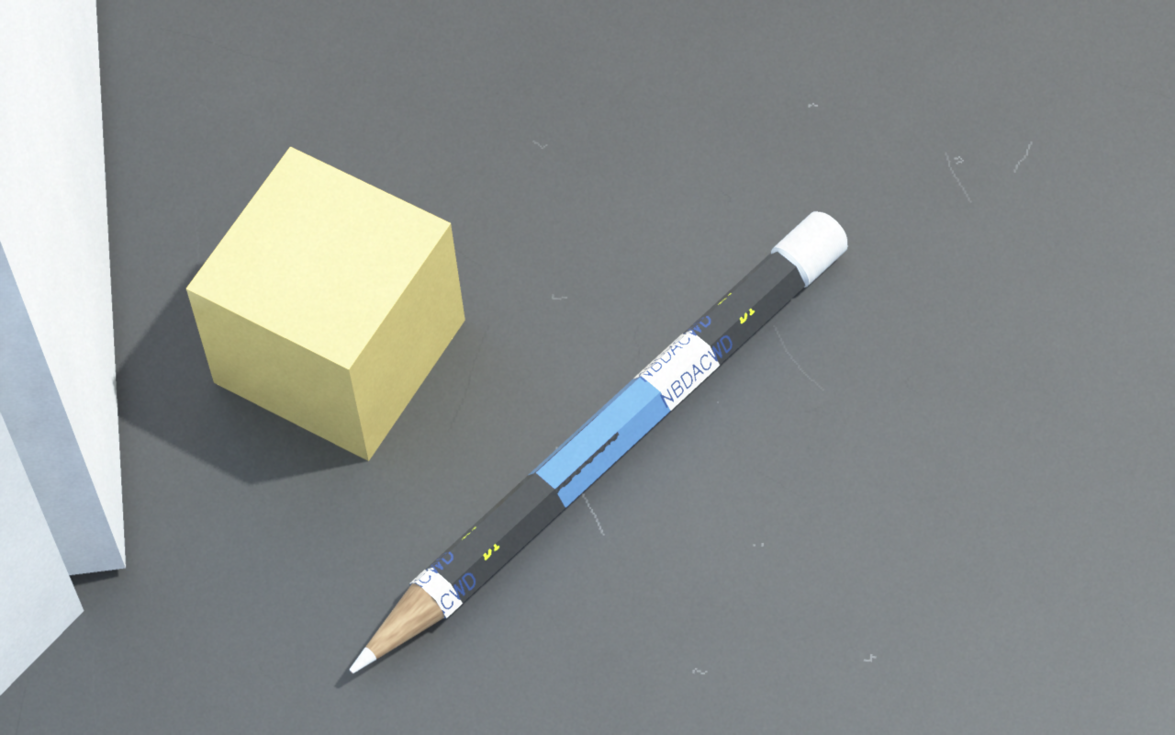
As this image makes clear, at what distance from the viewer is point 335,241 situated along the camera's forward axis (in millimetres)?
632

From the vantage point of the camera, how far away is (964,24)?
0.698 m

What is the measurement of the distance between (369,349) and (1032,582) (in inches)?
5.47

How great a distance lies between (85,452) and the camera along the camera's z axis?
60.1cm

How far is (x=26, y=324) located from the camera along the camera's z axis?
0.553 metres

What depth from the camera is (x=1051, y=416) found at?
0.649 m

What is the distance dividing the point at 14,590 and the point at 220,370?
71mm

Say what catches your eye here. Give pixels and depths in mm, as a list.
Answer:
- pencil (609, 433): 640 mm

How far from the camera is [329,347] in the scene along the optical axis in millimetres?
620

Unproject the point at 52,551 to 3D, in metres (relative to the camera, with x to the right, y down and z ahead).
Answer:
(-0.103, 0.035, 0.611)

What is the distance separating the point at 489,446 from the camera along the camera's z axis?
651mm

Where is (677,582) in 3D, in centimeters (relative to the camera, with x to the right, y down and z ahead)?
(1.8, 4.3, 63.4)

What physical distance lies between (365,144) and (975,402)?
14.4 centimetres

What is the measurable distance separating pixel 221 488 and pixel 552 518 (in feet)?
0.226

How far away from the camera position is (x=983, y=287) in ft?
2.182

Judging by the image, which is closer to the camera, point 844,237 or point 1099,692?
point 1099,692
